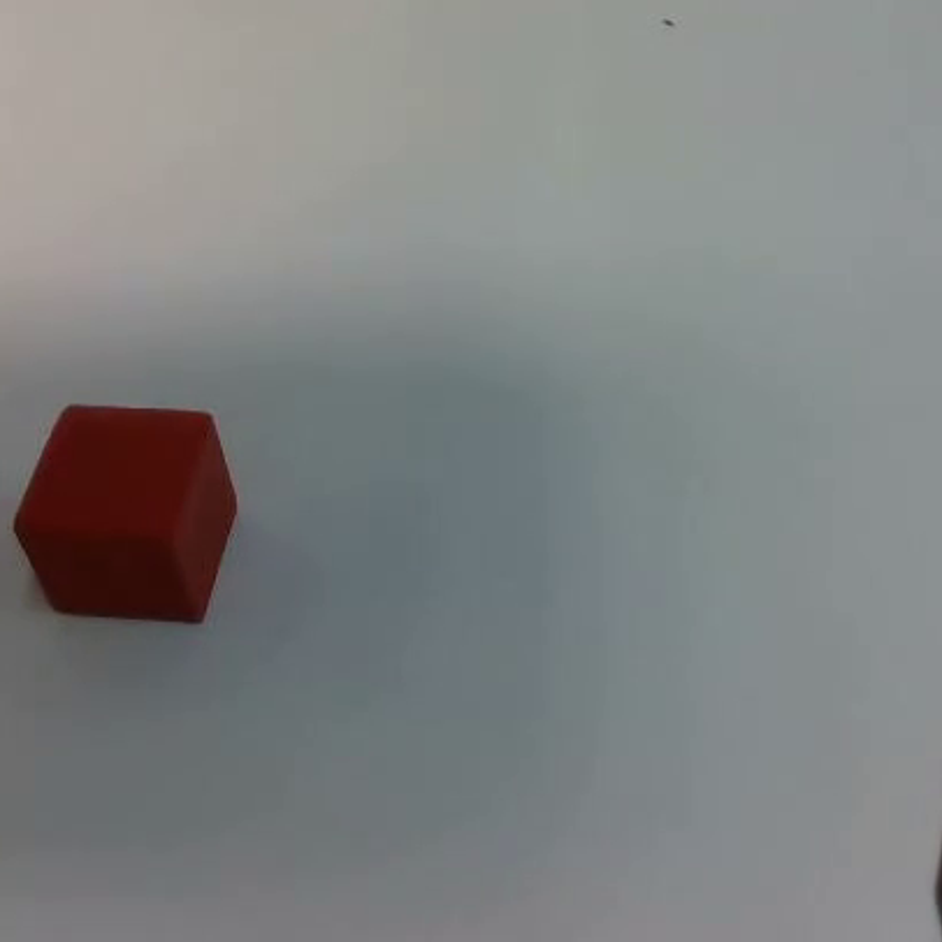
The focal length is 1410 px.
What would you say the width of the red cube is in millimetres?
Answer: 70 mm.
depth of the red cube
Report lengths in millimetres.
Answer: 425 mm.
